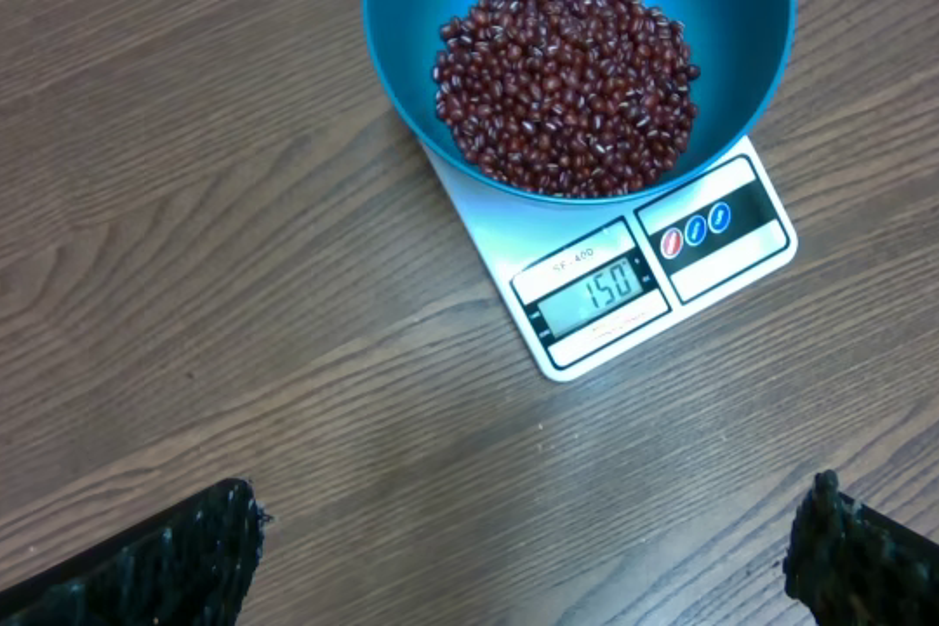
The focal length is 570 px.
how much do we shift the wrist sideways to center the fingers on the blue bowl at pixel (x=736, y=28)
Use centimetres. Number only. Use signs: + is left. -9.0
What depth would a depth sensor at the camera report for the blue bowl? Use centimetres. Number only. 25.0
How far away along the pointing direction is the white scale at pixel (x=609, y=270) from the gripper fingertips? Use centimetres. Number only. 20.0
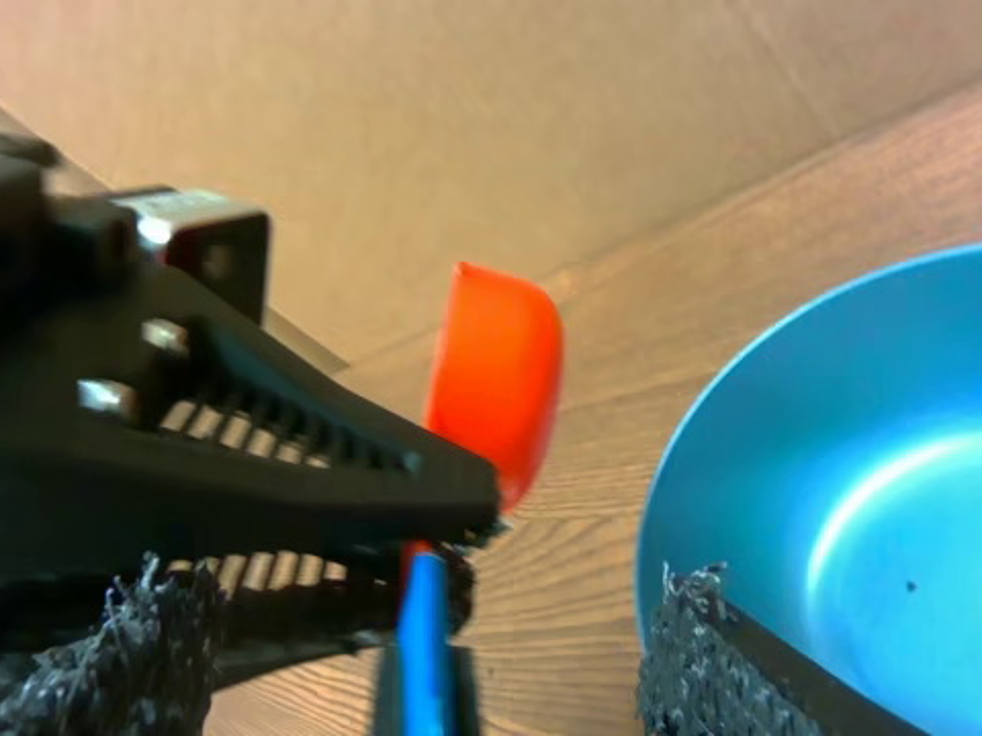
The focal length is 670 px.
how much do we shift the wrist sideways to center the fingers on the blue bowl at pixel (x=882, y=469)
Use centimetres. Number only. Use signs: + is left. -15.6
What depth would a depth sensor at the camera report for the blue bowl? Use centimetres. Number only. 23.4
